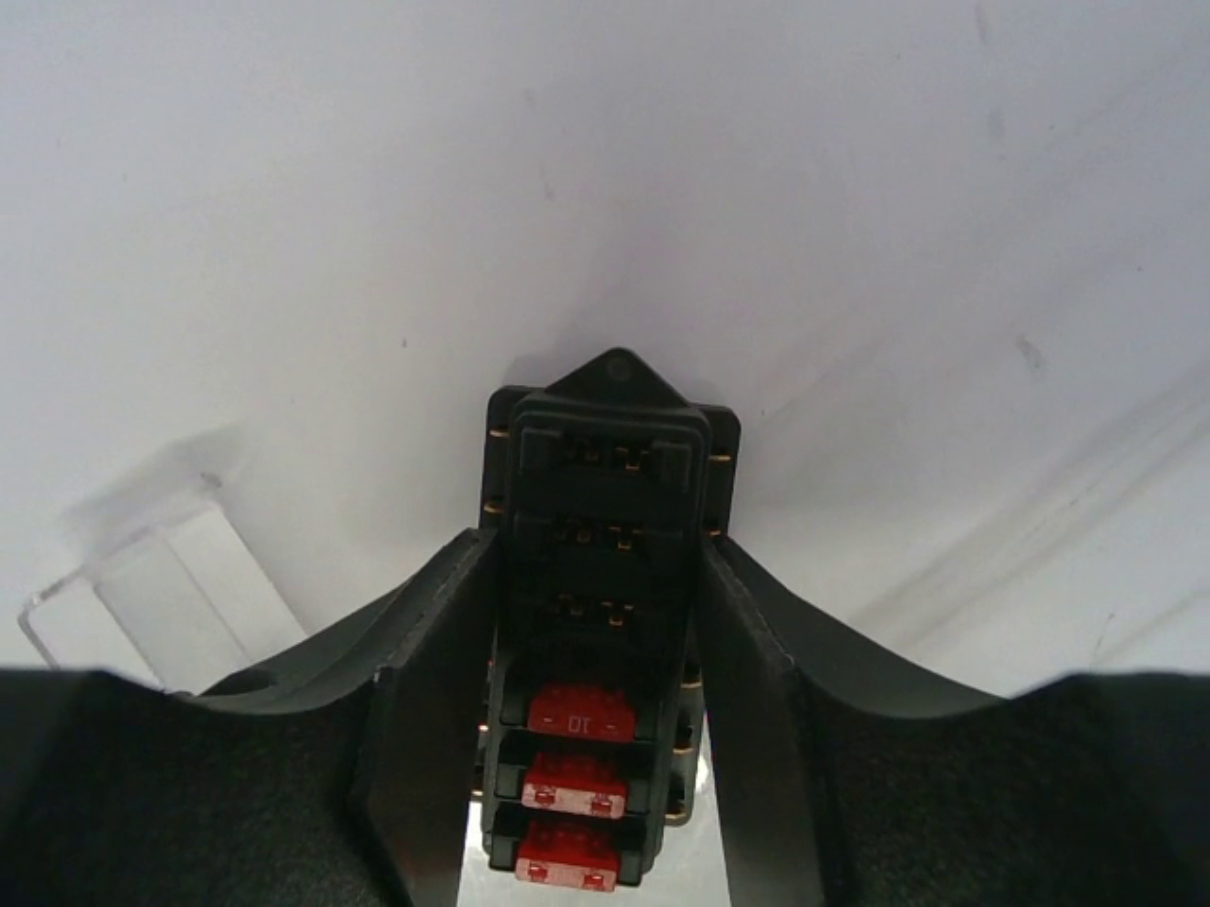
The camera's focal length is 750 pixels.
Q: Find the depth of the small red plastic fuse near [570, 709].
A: Somewhere near 13.9 centimetres.
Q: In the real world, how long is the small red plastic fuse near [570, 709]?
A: I'd say 2.0 centimetres.
